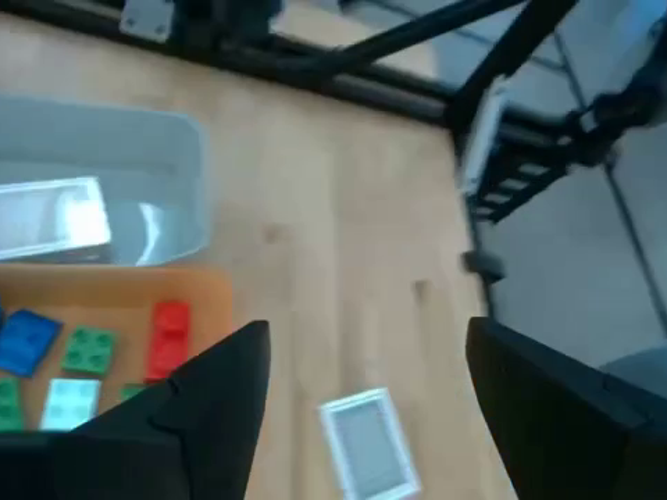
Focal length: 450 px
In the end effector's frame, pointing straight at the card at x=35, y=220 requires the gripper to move down.
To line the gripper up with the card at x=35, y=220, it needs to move 23.7 cm left.
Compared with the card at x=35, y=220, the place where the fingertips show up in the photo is lower.
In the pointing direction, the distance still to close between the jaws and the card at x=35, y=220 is 24.0 cm.
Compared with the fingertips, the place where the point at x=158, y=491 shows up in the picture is lower.
